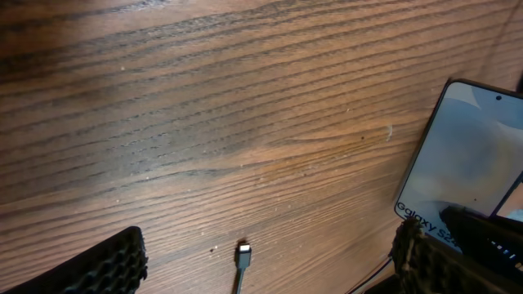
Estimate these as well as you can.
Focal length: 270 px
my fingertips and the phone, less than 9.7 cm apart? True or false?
False.
